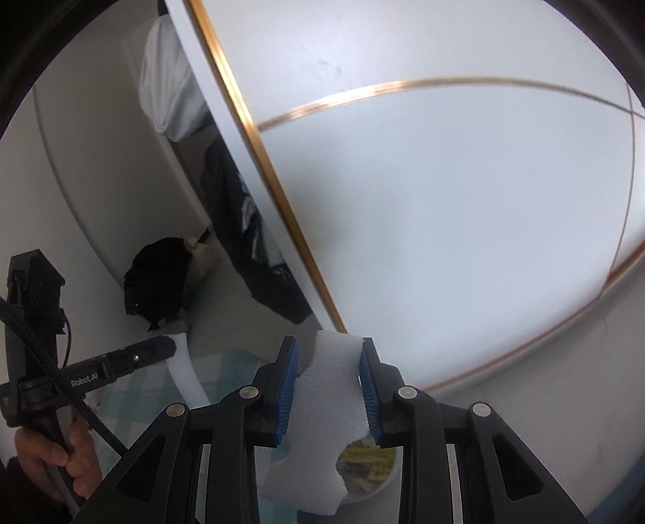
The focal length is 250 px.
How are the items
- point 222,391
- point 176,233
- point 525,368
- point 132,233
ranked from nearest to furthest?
point 222,391 < point 525,368 < point 132,233 < point 176,233

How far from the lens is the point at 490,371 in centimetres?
48.4

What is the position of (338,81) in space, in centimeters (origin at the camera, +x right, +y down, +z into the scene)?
(0.8, -16.7, 15.9)

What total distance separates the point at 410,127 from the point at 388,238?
4.67 inches

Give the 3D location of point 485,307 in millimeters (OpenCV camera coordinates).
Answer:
(254, 44, 345)

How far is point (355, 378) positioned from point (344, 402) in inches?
0.65

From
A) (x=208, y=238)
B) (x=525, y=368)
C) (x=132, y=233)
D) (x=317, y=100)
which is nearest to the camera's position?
(x=317, y=100)

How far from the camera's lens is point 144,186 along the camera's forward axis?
1.513m

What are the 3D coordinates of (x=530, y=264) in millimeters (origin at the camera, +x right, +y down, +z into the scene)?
(322, -25, 301)

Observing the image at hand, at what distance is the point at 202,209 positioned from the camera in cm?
229.8

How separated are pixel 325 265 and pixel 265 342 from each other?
0.789 m

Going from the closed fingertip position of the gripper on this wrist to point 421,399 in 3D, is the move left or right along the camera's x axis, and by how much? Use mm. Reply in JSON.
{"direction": "right", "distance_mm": 27}

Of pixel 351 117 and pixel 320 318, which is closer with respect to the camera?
pixel 351 117

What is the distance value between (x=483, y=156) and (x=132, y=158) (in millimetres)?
2289

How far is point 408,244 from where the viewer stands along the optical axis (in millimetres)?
262

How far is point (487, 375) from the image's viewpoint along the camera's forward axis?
20.00 inches

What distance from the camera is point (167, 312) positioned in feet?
3.642

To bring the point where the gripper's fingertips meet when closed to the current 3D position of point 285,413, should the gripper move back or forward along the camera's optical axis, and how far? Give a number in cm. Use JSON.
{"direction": "back", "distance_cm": 5.6}

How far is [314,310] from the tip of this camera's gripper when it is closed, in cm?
17.7

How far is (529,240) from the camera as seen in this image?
0.896 feet

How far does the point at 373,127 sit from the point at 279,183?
99 millimetres

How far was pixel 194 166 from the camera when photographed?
2043 millimetres

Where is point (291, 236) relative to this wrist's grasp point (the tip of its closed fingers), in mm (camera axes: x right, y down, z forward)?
(-38, -80, 114)

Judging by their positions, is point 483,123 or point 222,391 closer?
point 483,123

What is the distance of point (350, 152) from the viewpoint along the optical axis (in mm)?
200

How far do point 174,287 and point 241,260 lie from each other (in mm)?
931

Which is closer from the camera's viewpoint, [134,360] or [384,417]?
[384,417]
